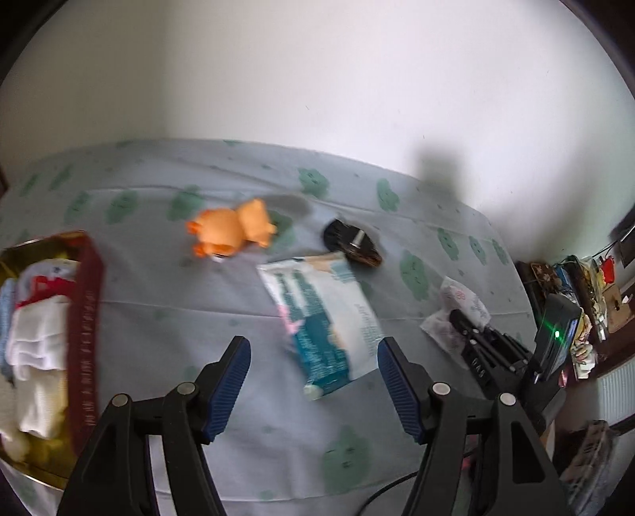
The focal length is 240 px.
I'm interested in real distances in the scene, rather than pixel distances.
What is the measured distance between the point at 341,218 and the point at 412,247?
0.11m

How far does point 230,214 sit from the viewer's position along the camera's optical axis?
8.96 inches

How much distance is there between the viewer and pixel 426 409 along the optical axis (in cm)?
6.3

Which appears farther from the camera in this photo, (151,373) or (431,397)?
(151,373)

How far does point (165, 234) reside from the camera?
0.24 m

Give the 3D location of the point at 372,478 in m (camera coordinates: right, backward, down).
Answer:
(0.054, -0.158, 0.184)

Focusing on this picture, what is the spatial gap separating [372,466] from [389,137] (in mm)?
449

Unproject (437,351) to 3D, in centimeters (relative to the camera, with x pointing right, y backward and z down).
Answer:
(14.7, -25.0, 9.0)

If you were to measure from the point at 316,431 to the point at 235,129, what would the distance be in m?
0.42

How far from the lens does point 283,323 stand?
0.23 metres

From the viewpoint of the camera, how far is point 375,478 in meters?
0.16

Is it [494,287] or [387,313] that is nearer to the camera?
[387,313]

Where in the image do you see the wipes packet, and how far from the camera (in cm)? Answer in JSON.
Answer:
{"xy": [324, 322], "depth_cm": 20.4}

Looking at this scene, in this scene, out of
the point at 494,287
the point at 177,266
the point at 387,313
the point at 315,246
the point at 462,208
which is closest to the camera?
the point at 177,266

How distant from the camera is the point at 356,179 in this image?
0.38 meters

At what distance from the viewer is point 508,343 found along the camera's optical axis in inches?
8.12

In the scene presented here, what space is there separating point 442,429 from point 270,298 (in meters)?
0.20

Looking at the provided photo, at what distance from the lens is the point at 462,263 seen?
1.165 feet
